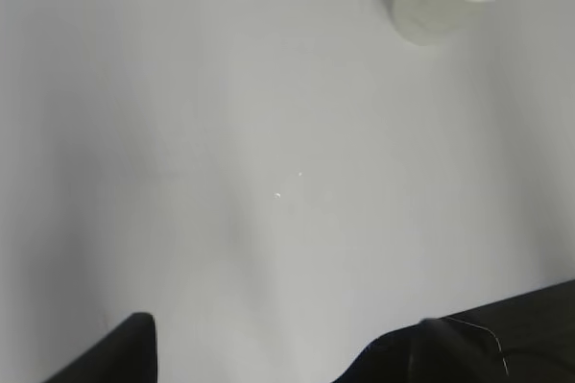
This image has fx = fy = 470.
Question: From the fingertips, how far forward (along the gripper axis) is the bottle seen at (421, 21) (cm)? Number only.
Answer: 28.6

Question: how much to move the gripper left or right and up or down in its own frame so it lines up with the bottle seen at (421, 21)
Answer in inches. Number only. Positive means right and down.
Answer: 4.0, -3.2

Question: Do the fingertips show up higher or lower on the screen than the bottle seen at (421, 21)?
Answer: lower

